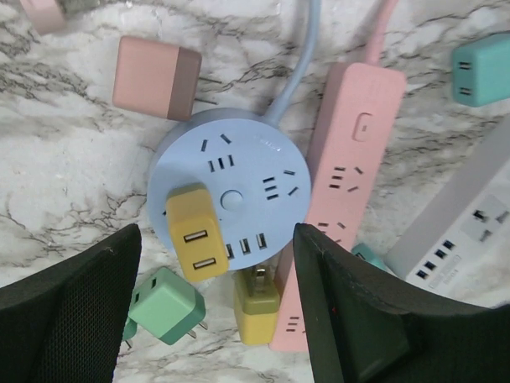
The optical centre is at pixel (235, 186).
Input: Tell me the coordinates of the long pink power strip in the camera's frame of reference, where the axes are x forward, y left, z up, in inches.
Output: (8.9, -3.2, 2.4)
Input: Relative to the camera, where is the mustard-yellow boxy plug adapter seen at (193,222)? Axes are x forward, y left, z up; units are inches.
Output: (7.4, 0.8, -0.8)
